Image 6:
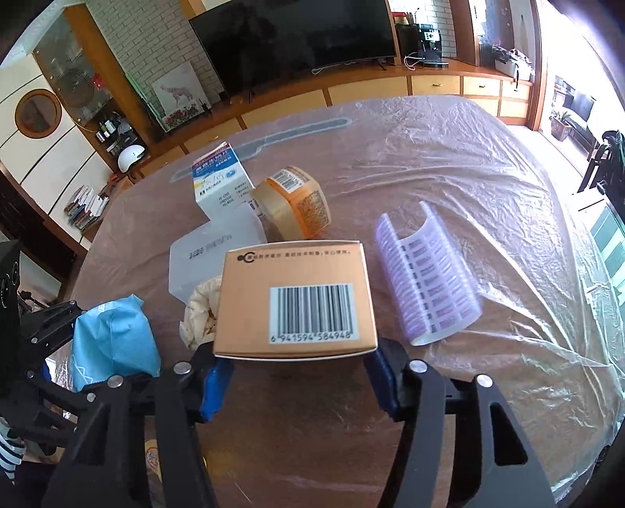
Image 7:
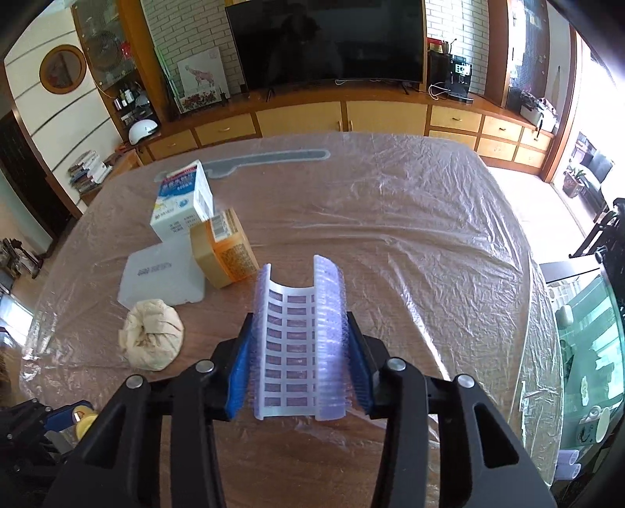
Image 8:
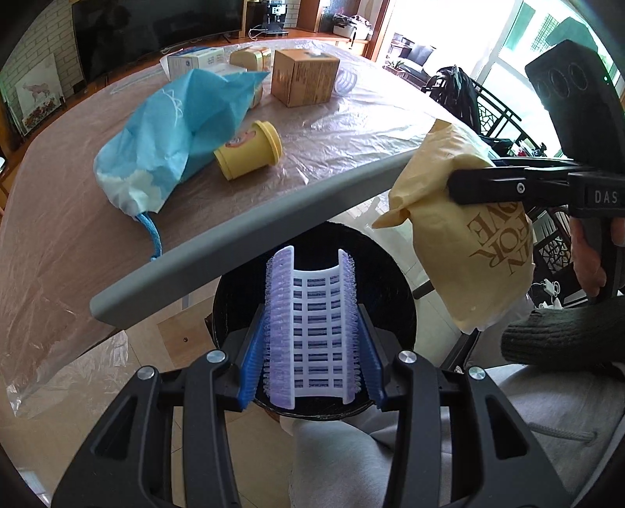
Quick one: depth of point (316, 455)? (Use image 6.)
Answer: 9.6 centimeters.
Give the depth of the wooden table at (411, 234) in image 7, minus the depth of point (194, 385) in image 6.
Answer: 10.9 centimeters.
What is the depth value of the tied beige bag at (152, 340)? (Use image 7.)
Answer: 13.6 centimeters.
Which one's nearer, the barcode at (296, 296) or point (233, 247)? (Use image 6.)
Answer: The barcode at (296, 296).
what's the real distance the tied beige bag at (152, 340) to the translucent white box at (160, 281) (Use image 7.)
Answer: 4.7 centimeters.
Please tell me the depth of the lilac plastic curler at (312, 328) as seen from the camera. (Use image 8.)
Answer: 9.0 centimeters.
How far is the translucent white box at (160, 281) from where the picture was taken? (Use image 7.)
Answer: 16.3 centimeters.
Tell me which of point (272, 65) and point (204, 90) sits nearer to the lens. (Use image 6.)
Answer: Point (272, 65).
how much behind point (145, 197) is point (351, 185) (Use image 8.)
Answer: 3.9 centimeters.
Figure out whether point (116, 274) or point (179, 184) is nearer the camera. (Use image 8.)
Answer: Point (116, 274).
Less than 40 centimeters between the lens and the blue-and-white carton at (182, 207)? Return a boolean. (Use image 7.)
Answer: True
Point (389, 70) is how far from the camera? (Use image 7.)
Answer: 109.7 centimeters.
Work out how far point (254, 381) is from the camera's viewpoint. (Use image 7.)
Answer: 8.9 centimeters.
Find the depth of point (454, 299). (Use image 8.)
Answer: 11.4 centimeters.
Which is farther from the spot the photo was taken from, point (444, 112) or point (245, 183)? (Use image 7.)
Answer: Point (444, 112).
